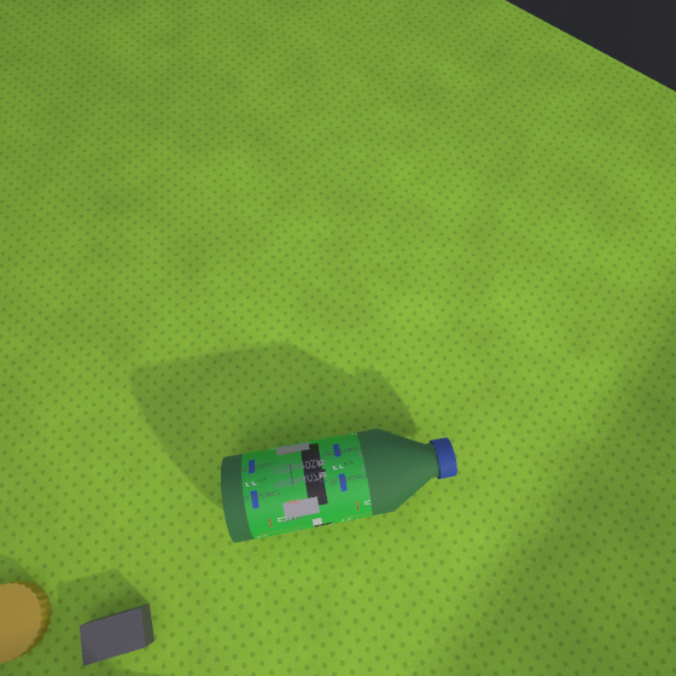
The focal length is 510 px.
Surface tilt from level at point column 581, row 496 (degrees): 0 deg
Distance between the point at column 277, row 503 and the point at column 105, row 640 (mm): 161 mm
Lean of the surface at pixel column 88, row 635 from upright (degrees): 90 deg
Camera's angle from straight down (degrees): 19 deg
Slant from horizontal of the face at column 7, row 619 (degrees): 0 deg
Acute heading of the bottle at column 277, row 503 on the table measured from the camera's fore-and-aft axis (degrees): 79 deg
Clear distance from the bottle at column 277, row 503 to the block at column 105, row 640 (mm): 83 mm
